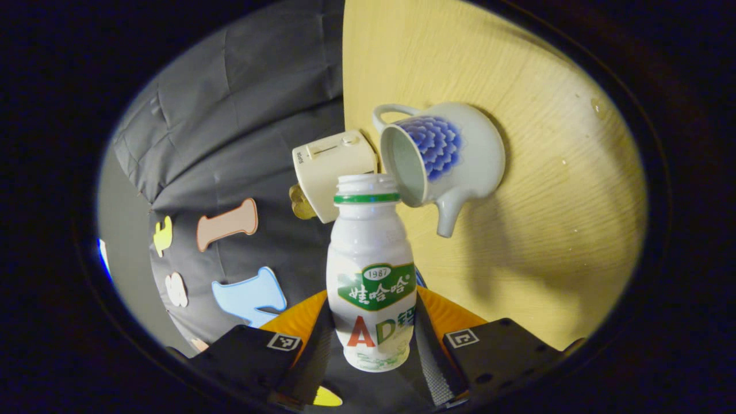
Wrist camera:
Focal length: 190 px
How much distance separates the camera from the point at (271,117), in meters? Return JSON. Answer: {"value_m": 0.606}
Which is farther away in this picture, the point at (410,255) or the point at (324,143)? Return JSON. Answer: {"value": "point at (324,143)"}
Would you say the point at (243,140) lies more than 0.28 meters from where the camera is? Return JSON. Answer: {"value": true}
Looking at this photo, is the point at (308,206) farther from the camera than the point at (502,299)? Return JSON. Answer: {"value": true}
